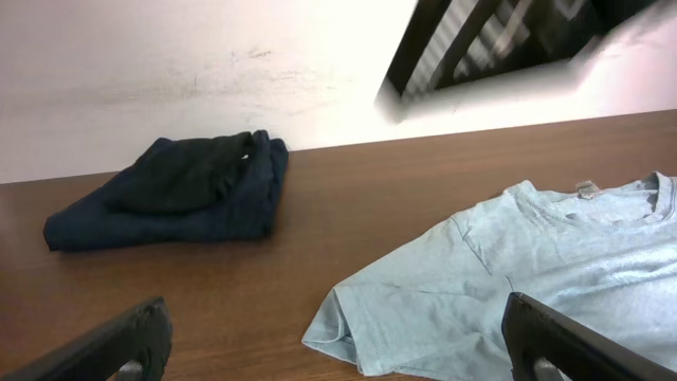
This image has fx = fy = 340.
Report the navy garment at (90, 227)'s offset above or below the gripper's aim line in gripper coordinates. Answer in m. Down 0.139 m.
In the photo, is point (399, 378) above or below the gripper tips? Below.
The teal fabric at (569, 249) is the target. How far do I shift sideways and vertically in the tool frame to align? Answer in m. Right 0.238 m; down 0.137 m.
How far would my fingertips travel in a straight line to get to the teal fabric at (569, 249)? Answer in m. 0.352 m.
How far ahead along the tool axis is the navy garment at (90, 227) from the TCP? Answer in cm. 26.5 cm.
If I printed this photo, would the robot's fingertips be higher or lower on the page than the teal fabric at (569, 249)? Lower.
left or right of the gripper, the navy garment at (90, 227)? Left.
